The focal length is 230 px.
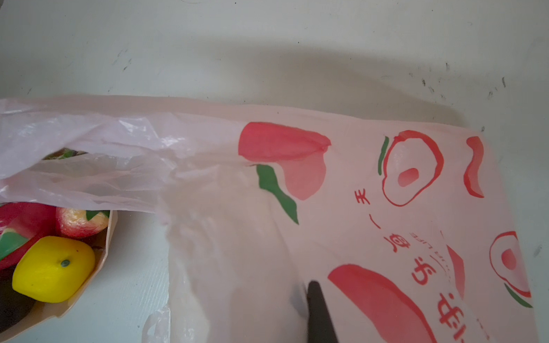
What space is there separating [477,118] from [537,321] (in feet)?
0.74

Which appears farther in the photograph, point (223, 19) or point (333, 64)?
point (223, 19)

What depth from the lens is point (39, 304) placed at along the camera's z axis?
35.0cm

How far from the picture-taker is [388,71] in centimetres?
31.1

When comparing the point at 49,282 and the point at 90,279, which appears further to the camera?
the point at 90,279

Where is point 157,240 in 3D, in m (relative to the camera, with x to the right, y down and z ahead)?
(-0.160, 0.090, 0.353)

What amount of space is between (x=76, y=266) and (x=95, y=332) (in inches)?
4.04

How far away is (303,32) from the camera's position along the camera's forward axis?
35.1 centimetres

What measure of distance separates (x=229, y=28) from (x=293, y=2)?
108mm

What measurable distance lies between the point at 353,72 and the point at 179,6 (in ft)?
1.03

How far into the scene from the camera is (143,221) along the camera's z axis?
0.36 meters

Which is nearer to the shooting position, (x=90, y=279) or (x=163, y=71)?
(x=90, y=279)

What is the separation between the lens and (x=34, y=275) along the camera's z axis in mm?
296

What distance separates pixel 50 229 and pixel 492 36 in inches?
25.37

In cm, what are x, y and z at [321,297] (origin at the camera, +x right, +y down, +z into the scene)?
(1.7, 4.1, 8.2)

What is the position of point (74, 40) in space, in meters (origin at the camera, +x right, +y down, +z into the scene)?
(-0.347, -0.215, 0.451)

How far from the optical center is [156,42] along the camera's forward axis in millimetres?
411

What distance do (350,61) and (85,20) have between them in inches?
18.63

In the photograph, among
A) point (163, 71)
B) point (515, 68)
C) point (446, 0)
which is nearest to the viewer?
point (515, 68)

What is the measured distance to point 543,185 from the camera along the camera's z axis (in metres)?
0.24

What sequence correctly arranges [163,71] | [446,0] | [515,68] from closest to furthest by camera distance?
1. [515,68]
2. [446,0]
3. [163,71]

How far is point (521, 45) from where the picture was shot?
27.4 cm

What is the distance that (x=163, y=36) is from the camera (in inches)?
16.13
